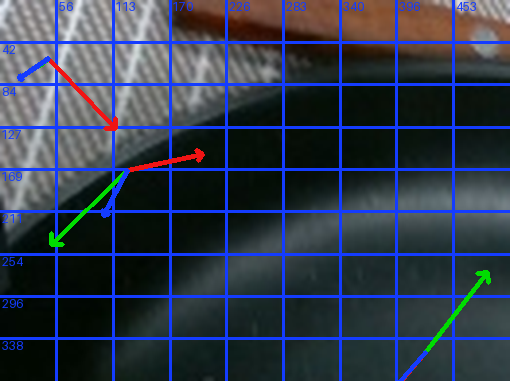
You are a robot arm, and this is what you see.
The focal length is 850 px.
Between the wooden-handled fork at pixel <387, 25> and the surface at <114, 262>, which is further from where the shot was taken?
The wooden-handled fork at pixel <387, 25>.
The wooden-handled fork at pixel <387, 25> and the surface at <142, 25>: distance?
Approximately 4.8 cm.
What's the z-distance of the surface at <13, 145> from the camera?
Approximately 15.5 cm.
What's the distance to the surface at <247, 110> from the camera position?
Approximately 14.0 cm.
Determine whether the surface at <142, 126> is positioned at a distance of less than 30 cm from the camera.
Yes.
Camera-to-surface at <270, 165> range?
Approximately 14.3 cm.
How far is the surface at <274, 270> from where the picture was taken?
Approximately 14.5 cm.
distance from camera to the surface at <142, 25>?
Approximately 16.6 cm.
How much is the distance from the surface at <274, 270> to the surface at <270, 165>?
Approximately 1.8 cm.
